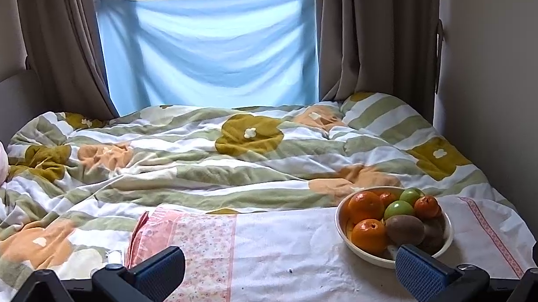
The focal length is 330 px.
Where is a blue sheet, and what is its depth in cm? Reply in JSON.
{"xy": [242, 48], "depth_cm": 162.5}
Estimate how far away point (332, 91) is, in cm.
155.9
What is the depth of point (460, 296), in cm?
7.8
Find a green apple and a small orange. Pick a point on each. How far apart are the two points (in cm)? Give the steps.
Green apple: pixel (398, 207), depth ≈ 51.3 cm
Small orange: pixel (369, 237), depth ≈ 47.3 cm
Gap across the image ≈ 7.1 cm
Depth gap = 51.3 − 47.3 = 4.0 cm
Distance = √(gap across the image² + depth gap²) = √(7.1² + 4.0²) = 8.1 cm
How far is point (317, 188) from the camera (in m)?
0.952
